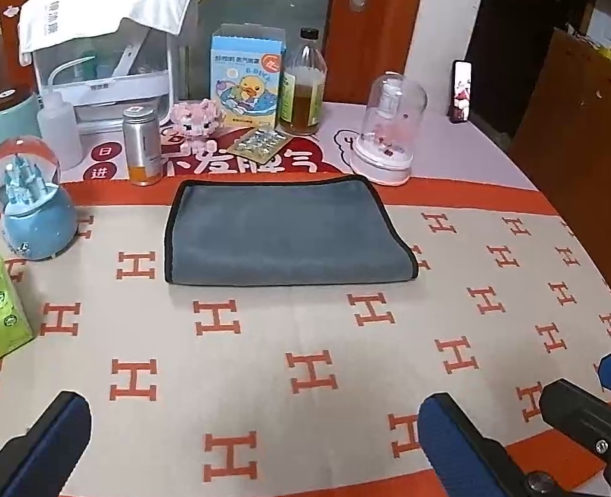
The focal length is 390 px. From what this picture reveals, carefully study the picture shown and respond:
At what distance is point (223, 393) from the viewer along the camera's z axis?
1.120 ft

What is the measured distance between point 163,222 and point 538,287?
55.6cm

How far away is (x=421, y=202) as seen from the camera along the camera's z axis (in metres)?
0.618

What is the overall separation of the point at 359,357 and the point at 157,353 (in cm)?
20.7

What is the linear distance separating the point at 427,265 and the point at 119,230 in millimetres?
410

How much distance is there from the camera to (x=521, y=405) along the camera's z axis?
0.380 meters

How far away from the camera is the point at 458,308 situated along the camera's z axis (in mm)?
468

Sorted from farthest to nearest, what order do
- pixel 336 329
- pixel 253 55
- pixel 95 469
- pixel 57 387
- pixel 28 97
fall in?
pixel 253 55 → pixel 28 97 → pixel 336 329 → pixel 57 387 → pixel 95 469

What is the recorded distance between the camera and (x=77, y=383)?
31.5 cm

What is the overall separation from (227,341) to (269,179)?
29.2 centimetres

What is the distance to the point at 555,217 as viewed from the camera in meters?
0.691

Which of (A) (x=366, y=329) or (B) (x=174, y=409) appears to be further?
(A) (x=366, y=329)

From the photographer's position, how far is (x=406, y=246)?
0.489m

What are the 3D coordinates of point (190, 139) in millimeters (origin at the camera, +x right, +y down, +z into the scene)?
(-183, -182, 608)

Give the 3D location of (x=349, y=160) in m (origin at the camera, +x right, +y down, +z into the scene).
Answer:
(0.079, -0.153, 0.672)

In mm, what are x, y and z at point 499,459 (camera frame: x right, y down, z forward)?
(49, 48, 76)

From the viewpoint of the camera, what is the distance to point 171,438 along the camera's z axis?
0.986 ft

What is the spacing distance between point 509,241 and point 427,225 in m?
0.157

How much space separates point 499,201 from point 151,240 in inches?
23.72

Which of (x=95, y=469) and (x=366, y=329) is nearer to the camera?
(x=95, y=469)

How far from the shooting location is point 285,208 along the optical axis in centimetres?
52.9

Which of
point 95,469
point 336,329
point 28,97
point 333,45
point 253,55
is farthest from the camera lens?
point 333,45

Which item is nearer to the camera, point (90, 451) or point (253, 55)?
point (90, 451)
